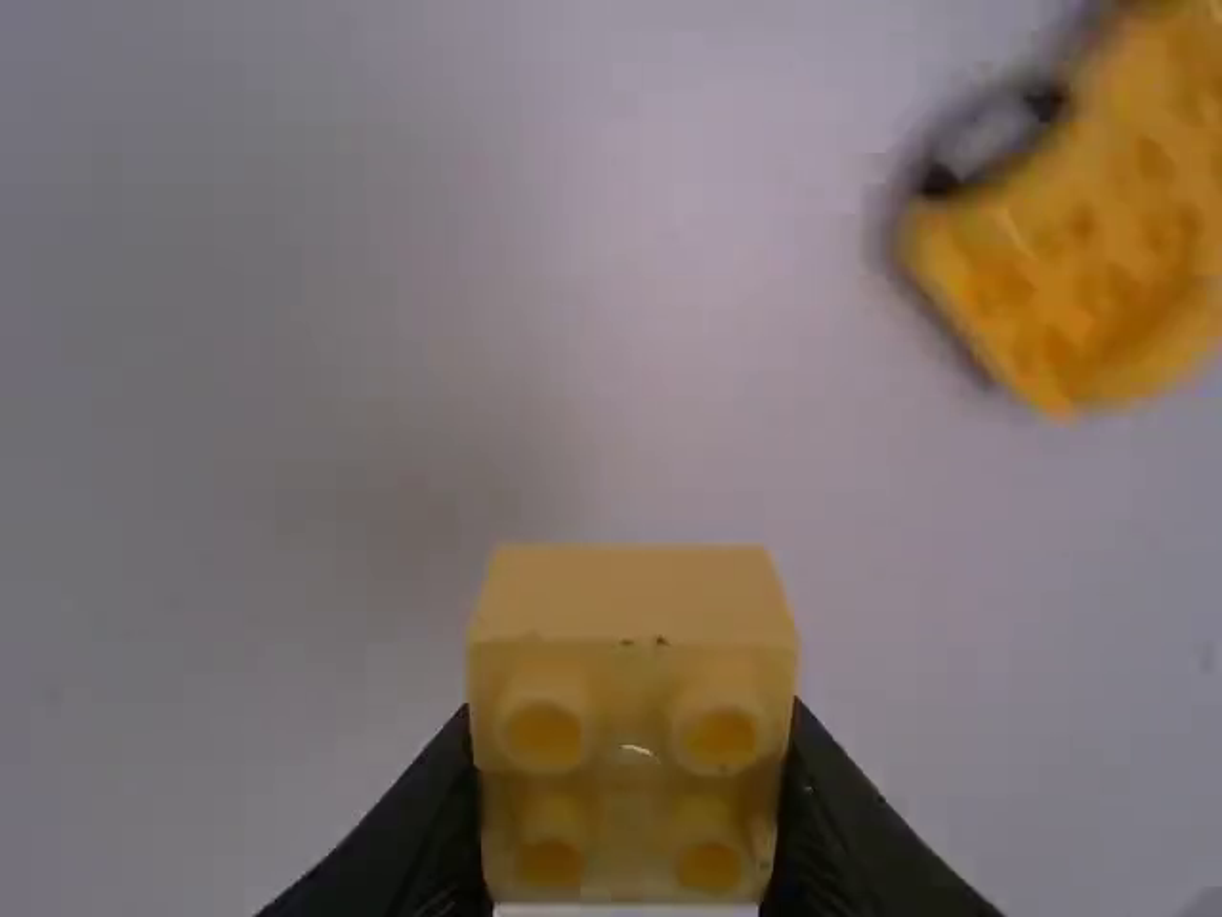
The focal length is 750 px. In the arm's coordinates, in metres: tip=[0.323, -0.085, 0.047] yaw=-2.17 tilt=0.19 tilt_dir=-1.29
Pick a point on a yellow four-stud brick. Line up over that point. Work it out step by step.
Yellow four-stud brick: at (634, 598)
Spot straight below the gripper: (631, 736)
Gap right in the image ≈ 0.000 m
Gap up in the image ≈ 0.022 m
Image right, in the arm's axes = (cos(yaw), sin(yaw)) = (cos(-2.17), sin(-2.17)) = (-0.564, -0.826)
Image up, in the arm's axes = (-sin(yaw), cos(yaw)) = (0.826, -0.564)
Move = gap right × image right + gap up × image up = 0.000 × (-0.564, -0.826) + 0.022 × (0.826, -0.564) = (0.018, -0.012) m
Target = tip + move = (0.323, -0.085) + (0.018, -0.012) = (0.341, -0.097) m
Distance to move = √(0.018² + (-0.012)²) = 0.022 m
Lined up before moving (within 0.02 m)? 0.022 ≥ 0.02, so no
